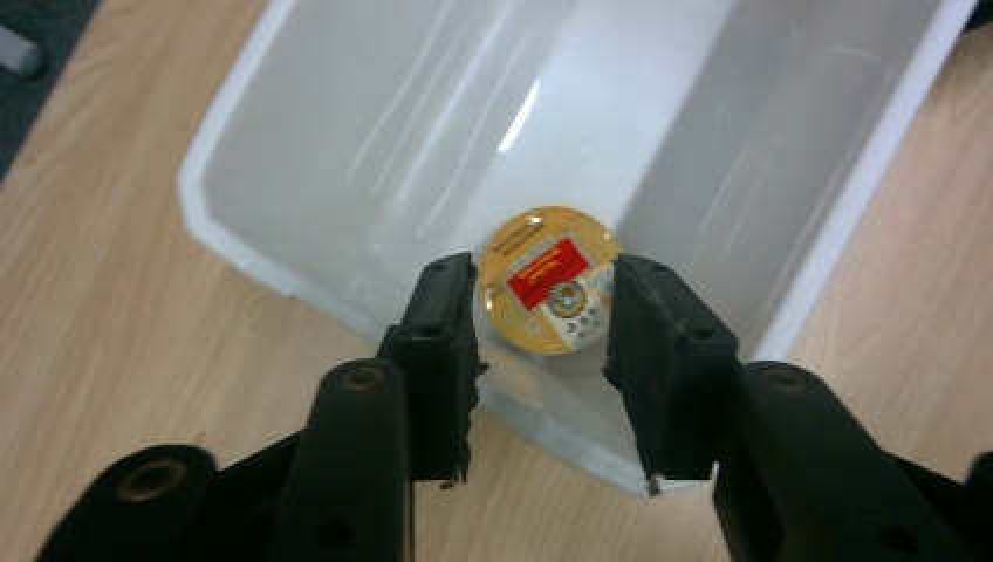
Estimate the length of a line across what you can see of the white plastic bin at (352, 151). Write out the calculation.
Real span ≈ 19.9 cm
Edges: (181, 179), (879, 179)
Apparent span = 879 − 181 = 698 px
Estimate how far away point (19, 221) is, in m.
0.311
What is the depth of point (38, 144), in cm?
31.3
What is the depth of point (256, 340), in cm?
28.4
